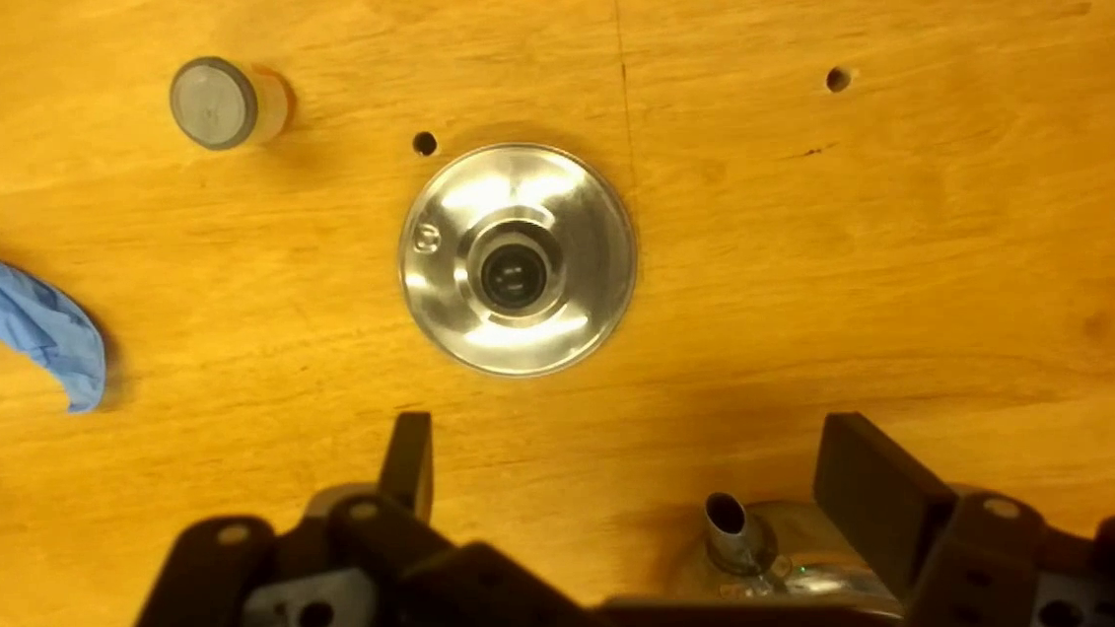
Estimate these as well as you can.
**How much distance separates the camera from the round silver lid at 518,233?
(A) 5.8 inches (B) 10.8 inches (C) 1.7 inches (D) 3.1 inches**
B

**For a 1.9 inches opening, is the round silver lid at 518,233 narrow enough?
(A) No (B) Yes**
A

